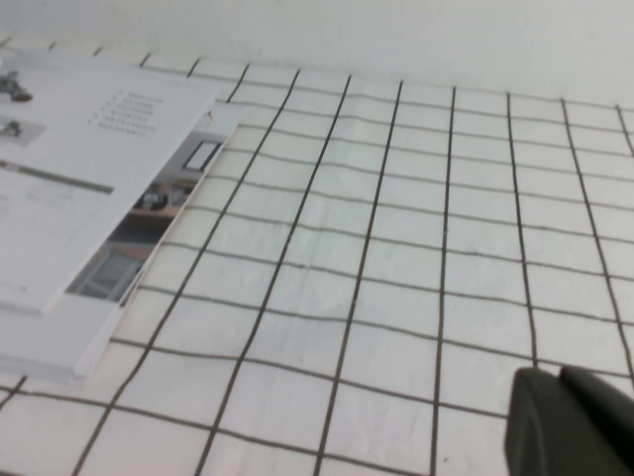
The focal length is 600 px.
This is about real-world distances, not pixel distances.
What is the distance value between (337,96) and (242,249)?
229 mm

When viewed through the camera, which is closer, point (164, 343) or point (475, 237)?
point (164, 343)

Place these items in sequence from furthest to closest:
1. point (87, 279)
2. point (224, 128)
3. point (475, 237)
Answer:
point (224, 128)
point (475, 237)
point (87, 279)

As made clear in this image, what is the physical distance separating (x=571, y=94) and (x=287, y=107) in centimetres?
26.8

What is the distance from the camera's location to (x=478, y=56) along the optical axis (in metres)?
0.552

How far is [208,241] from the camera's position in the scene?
0.369 metres

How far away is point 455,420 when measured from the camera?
28.2 centimetres

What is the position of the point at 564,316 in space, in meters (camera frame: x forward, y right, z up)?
(0.343, 0.141, -0.037)

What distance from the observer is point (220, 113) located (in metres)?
0.490

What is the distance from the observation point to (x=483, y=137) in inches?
19.72

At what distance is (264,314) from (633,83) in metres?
0.433

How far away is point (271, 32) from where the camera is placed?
1.843ft

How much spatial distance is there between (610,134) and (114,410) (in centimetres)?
46.1

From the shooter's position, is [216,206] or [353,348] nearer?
[353,348]

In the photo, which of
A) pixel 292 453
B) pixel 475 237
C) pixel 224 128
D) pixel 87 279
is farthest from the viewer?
pixel 224 128

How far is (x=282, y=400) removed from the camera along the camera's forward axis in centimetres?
28.2

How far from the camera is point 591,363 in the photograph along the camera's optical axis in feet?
1.041

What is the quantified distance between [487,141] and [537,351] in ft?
0.753

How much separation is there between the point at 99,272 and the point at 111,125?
6.42 inches

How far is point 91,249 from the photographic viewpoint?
346mm

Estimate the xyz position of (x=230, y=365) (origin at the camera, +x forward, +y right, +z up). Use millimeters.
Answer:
(296, -42, -56)

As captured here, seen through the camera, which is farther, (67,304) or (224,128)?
(224,128)

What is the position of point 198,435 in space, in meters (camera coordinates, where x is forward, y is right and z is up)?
(0.265, -0.051, -0.081)
